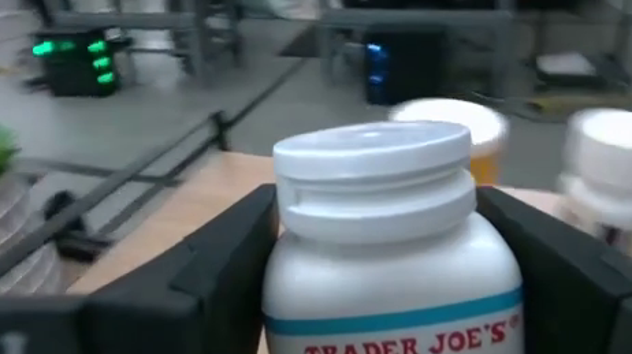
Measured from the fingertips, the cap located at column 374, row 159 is 39 mm away.
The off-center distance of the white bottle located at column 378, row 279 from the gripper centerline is 5 mm left.
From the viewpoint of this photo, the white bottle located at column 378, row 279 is 72 mm away.
